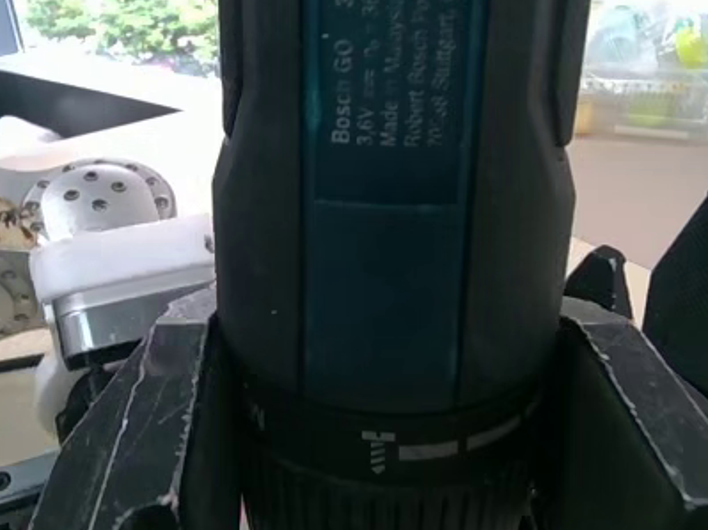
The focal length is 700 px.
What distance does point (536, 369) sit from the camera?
0.074 meters

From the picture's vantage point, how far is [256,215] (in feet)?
0.215

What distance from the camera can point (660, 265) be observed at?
0.177 metres

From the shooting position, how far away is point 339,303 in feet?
0.214

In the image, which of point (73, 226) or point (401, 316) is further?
point (73, 226)

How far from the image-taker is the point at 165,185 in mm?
263

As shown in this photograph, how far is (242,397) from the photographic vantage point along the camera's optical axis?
7.7 centimetres

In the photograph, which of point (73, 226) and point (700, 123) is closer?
point (73, 226)

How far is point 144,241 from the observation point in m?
0.163

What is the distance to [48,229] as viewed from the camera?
23.8cm

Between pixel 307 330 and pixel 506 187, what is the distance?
2.3 cm

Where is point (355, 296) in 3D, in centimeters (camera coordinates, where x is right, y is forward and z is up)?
(0.0, 6.5, -0.3)

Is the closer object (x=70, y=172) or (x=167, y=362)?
(x=167, y=362)

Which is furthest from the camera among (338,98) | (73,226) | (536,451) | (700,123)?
(700,123)

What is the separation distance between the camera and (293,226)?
6.4 centimetres

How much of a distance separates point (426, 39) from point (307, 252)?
0.021 meters

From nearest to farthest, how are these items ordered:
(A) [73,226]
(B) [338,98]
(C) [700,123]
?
(B) [338,98] < (A) [73,226] < (C) [700,123]

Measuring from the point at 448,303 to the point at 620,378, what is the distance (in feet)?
0.061

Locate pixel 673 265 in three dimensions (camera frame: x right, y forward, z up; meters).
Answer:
(0.078, 0.174, 0.000)

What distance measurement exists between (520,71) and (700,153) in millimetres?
544

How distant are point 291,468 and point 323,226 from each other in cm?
2.8

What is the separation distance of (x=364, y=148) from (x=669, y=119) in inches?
21.96

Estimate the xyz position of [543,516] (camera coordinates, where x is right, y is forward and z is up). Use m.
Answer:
(0.023, 0.089, -0.031)
